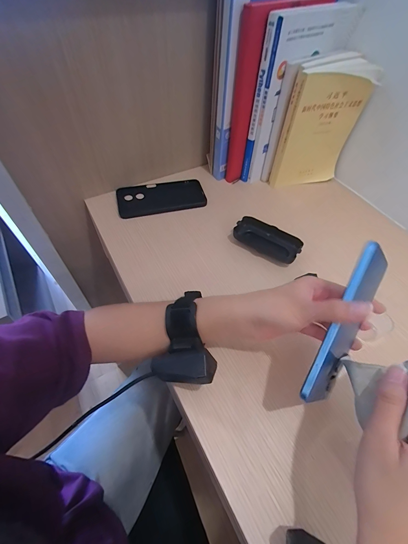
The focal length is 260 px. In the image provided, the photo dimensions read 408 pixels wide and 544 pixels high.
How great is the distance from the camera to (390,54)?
0.440m

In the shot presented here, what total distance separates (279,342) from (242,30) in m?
0.436

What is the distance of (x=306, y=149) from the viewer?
50.2cm

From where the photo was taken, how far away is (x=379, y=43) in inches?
17.33

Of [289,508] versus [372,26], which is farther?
[372,26]

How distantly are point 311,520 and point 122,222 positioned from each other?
0.464m

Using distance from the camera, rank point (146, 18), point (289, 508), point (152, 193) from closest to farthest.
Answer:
point (289, 508)
point (146, 18)
point (152, 193)

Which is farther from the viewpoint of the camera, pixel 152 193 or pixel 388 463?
pixel 152 193

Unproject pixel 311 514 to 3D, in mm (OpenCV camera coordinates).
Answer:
(104, 233, 254)

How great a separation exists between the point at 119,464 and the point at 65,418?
0.451 metres

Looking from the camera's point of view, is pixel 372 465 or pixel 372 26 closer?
pixel 372 465

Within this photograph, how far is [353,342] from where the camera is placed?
11.55 inches

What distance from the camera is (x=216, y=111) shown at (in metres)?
0.477

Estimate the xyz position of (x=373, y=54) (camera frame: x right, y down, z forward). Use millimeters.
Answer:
(287, -368, 447)

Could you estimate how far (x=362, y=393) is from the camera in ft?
0.772

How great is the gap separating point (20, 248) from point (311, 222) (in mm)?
1215

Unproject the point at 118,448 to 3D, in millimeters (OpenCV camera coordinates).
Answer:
(-159, 327, 490)

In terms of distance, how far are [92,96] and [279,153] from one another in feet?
1.105

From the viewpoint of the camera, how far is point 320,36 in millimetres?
412

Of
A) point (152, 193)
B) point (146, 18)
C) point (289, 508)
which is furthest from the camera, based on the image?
point (152, 193)

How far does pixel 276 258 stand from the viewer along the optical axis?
1.440ft

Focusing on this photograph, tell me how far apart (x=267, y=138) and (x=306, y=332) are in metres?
0.366

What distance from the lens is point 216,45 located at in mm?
410
